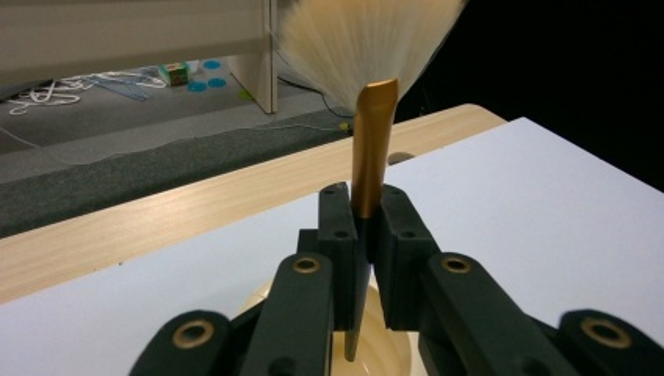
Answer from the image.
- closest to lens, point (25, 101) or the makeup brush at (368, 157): makeup brush at (368, 157)
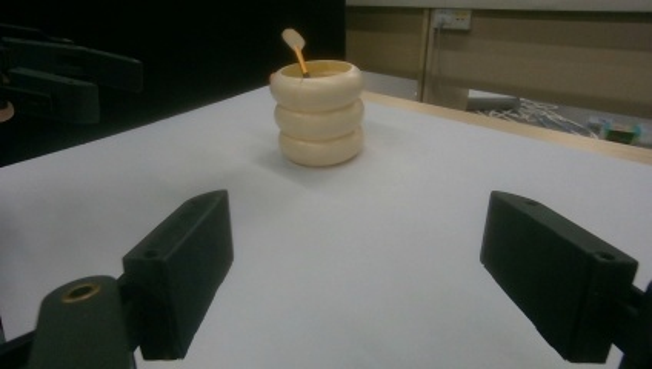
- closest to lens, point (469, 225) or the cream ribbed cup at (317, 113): point (469, 225)
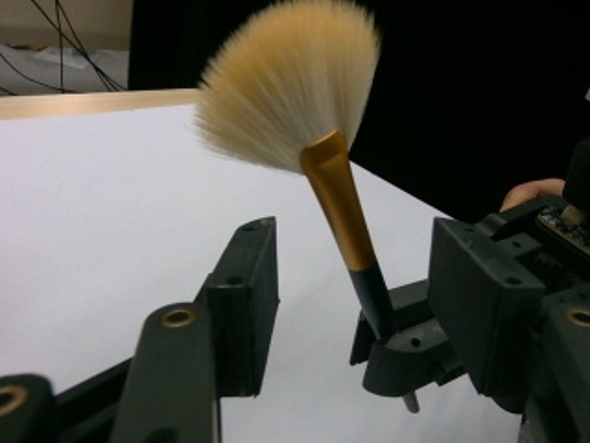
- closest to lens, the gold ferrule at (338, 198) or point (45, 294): gold ferrule at (338, 198)
